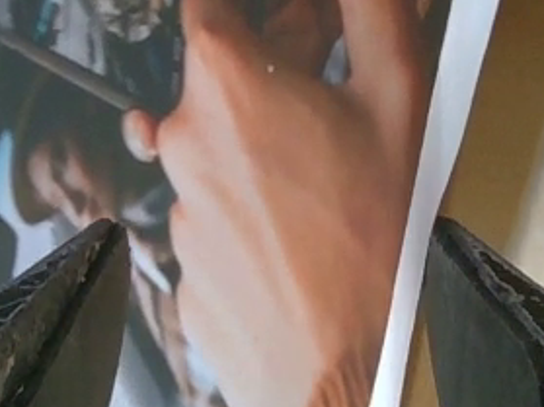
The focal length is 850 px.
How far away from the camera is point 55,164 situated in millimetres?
290

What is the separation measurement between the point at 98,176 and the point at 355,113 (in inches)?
4.50

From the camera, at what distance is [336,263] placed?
0.668 feet

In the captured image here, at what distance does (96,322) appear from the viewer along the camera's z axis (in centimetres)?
12.5

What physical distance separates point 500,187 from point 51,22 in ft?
0.53

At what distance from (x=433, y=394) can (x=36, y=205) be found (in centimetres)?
17.0

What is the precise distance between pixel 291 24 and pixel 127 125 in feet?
0.26

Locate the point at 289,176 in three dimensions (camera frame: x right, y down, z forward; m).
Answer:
(0.004, -0.007, 0.209)

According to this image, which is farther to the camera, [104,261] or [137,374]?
[137,374]

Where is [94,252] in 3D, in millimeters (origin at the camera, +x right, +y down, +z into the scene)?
(-26, 7, 127)

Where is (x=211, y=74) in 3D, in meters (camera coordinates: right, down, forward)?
(-0.016, -0.034, 0.219)

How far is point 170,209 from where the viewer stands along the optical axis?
0.823 feet

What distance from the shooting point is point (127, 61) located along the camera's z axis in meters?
0.24

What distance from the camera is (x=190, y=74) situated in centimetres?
22.5

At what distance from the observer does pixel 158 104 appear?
239mm

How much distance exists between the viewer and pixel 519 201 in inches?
6.65

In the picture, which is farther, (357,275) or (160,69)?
(160,69)

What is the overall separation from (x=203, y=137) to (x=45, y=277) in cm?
12.0

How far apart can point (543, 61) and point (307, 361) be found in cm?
10.4

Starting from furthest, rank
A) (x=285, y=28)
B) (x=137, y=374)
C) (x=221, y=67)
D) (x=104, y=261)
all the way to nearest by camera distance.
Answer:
(x=137, y=374), (x=221, y=67), (x=285, y=28), (x=104, y=261)

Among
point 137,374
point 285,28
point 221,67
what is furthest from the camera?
point 137,374

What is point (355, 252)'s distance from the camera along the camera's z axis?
7.77 inches
